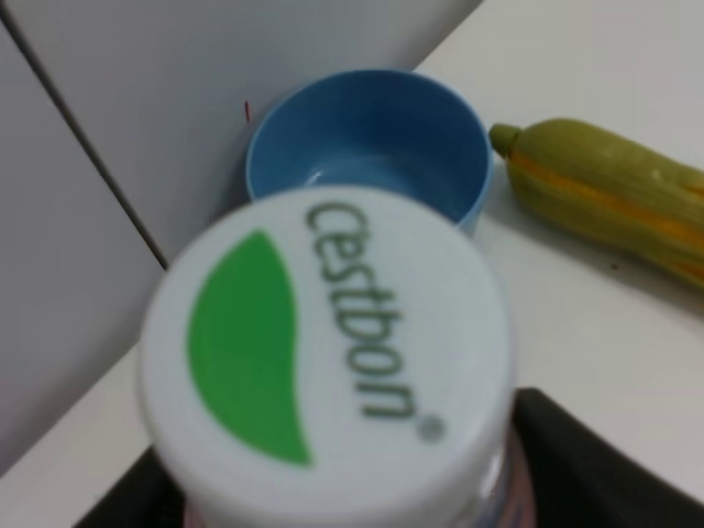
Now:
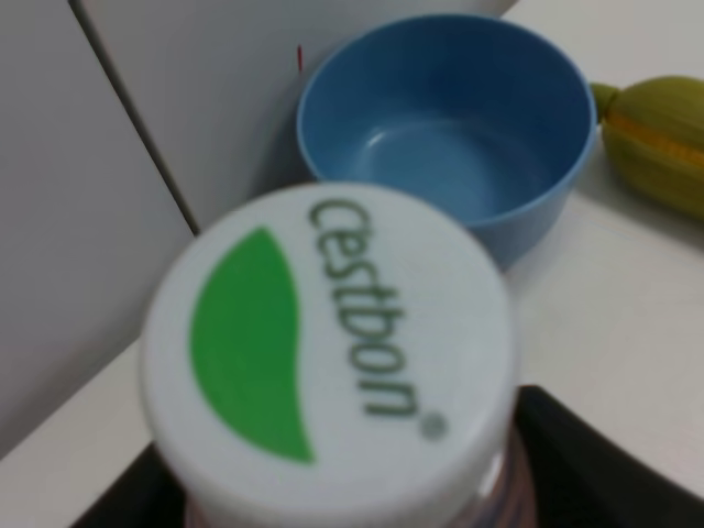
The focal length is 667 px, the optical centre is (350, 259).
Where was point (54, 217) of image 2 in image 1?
[41, 262]
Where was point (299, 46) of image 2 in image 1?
[246, 102]
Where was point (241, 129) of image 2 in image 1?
[198, 174]
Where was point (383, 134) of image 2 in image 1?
[324, 170]
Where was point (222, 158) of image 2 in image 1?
[183, 200]
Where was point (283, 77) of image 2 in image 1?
[233, 128]
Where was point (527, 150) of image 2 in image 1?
[446, 182]
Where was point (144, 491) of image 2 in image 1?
on the gripper
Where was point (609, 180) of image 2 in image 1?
[517, 205]
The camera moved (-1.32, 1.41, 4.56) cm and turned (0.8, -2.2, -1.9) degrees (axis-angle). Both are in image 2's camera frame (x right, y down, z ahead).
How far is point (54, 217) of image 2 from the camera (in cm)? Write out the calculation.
Match in image 1: (41, 262)
Lens distortion: small
Without the rotation = (41, 262) rotated by (-0.8, 2.2, 1.9) degrees = (71, 262)
Parallax in y = 262 - 217 = 45 px
Pixels from centre = 262 - 259 = 3 px
Depth = (focal length * move down - pixels from centre * move ahead) / parallax = (667 * 1.41 - 3 * 4.56) / 45 = (940.47 - 13.68) / 45 = 926.79 / 45 = 20.6 cm
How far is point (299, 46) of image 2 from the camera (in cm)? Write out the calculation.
Match in image 1: (246, 102)
Lens distortion: small
Without the rotation = (246, 102) rotated by (-0.8, 2.2, 1.9) degrees = (277, 110)
Parallax in y = 110 - 46 = 64 px
Pixels from centre = 110 - 259 = -149 px
Depth = (focal length * move down - pixels from centre * move ahead) / parallax = (667 * 1.41 - (-149) * 4.56) / 64 = (940.47 - (-679.44)) / 64 = 1619.91 / 64 = 25.3 cm
